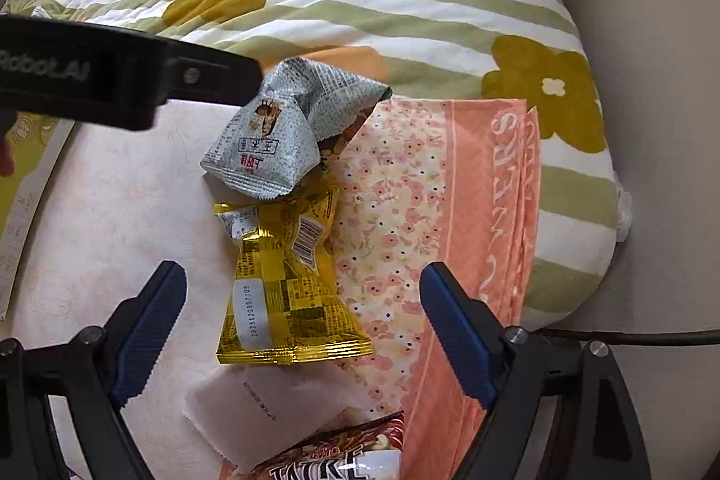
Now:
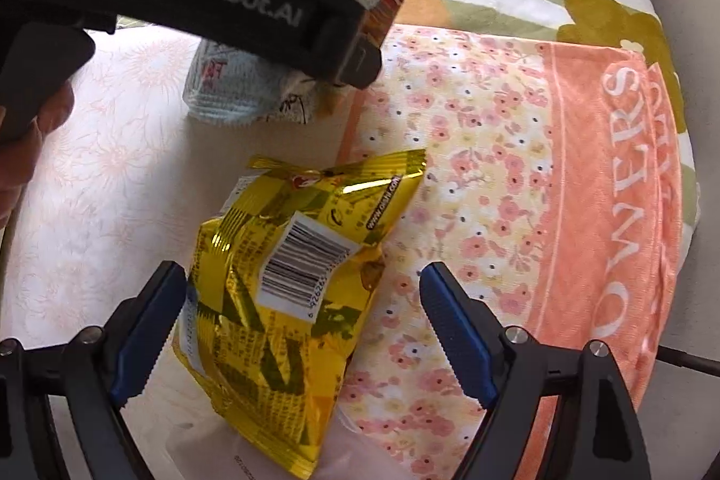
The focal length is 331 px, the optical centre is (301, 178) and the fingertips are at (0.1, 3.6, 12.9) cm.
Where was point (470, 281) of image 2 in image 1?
[388, 262]
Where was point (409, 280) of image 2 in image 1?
[348, 262]
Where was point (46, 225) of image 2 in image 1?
[68, 242]
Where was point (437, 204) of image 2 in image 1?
[364, 214]
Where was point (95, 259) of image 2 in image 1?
[120, 266]
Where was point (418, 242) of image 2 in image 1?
[352, 239]
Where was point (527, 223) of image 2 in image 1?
[426, 224]
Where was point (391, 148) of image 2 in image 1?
[331, 180]
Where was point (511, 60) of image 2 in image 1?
[420, 116]
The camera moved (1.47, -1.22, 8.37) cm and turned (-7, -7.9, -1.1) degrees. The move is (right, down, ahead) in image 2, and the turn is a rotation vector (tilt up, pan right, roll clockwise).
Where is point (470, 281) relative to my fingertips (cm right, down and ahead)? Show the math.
In image 1: (388, 262)
Lens distortion: too large to triangulate
Depth by eye ~ 12.2 cm
Right of the camera ~ 7.2 cm
Down from the camera ~ 4.4 cm
Offset = (right, down, depth) - fingertips = (7.2, 4.4, 12.2) - (0.1, 3.6, 12.9) = (7.1, 0.8, -0.7) cm
If I closed now, would that point be between the fingertips? no
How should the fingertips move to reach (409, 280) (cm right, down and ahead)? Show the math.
In image 1: (348, 262)
Lens distortion: small
Corrected for the turn = (348, 262) rotated by (7, 7.9, 1.1) degrees = (393, 223)
Disparity in y = 223 - 280 = -57 px
Pixels from centre = 223 - 178 = 45 px
Depth = (focal length * move down - pixels from centre * move ahead) / disparity = (331 * (-1.22) - 45 * 8.37) / (-57) = (-403.82 - 376.65) / (-57) = -780.47 / (-57) = 13.7 cm
Right of the camera ~ 4.8 cm
Down from the camera ~ 4.5 cm
Offset = (right, down, depth) - fingertips = (4.8, 4.5, 13.7) - (0.1, 3.6, 12.9) = (4.7, 0.9, 0.8) cm
If I closed now, would that point be between the fingertips? maybe
